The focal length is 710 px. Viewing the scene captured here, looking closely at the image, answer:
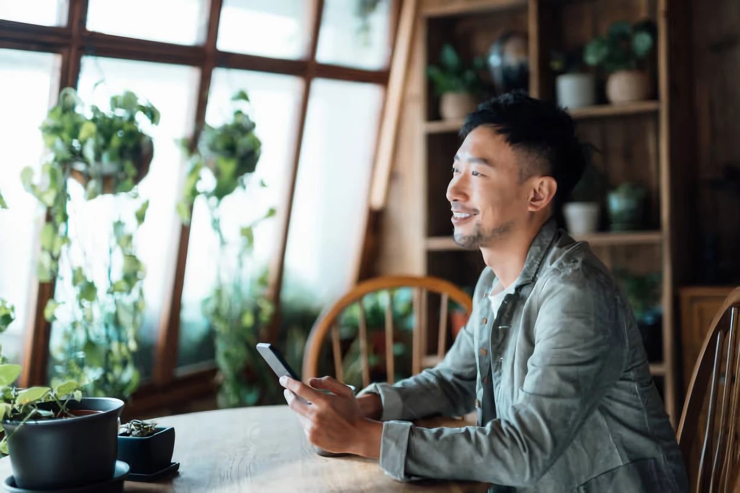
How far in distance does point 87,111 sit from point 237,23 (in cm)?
90

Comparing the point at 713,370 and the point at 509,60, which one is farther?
the point at 509,60

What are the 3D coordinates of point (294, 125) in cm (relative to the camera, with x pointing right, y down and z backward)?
(-35, -56, -331)

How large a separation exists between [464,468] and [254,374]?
92.1 inches

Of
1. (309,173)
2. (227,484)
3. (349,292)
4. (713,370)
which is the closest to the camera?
(227,484)

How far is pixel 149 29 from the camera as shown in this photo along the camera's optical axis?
264 cm

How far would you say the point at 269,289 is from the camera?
3.45m

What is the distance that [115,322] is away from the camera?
2.43 meters

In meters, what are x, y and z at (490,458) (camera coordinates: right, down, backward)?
(0.20, 0.35, -1.16)

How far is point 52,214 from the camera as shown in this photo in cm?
230

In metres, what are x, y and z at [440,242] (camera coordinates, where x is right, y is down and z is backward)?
(0.32, -0.02, -3.27)

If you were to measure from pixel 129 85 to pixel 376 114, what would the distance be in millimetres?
1429

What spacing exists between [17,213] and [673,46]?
254cm

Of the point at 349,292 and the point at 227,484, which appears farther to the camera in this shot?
the point at 349,292

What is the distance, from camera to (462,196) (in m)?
1.51

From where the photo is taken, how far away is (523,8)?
10.6 ft

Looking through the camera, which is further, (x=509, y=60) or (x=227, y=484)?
(x=509, y=60)

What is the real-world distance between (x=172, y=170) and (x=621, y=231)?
186 cm

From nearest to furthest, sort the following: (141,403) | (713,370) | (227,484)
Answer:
(227,484), (713,370), (141,403)

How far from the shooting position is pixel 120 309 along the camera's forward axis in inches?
96.3

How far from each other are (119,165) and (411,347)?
178 cm

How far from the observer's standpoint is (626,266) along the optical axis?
322 cm

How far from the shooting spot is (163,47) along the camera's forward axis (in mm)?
2682
